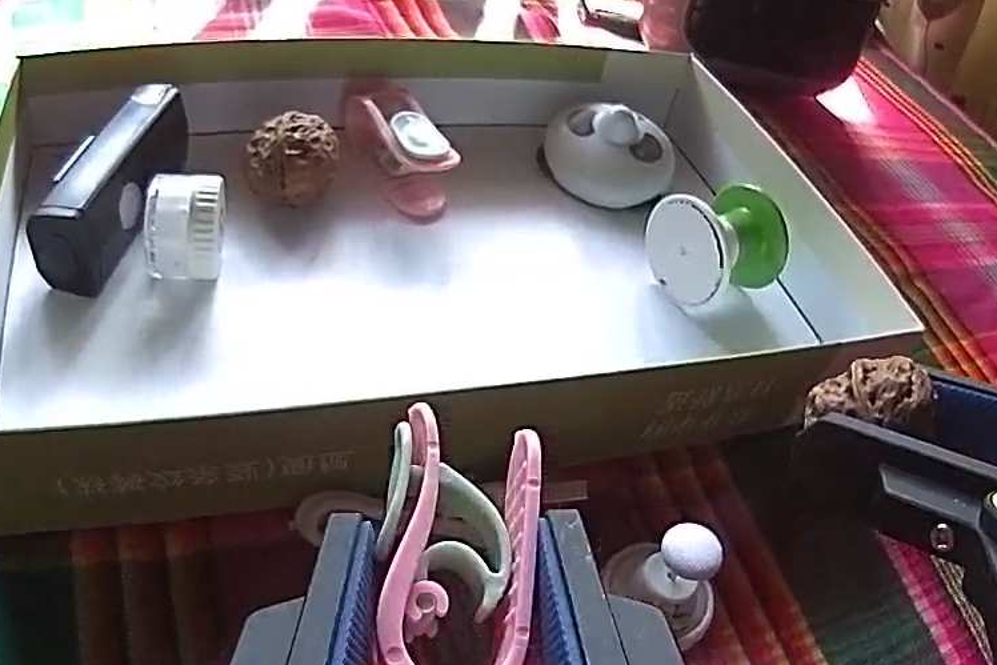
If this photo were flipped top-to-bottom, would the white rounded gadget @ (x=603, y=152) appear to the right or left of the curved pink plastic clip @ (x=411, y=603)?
right
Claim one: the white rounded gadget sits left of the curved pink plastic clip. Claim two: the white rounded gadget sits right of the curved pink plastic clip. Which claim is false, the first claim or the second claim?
the first claim
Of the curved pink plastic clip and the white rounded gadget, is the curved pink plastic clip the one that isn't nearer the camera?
no
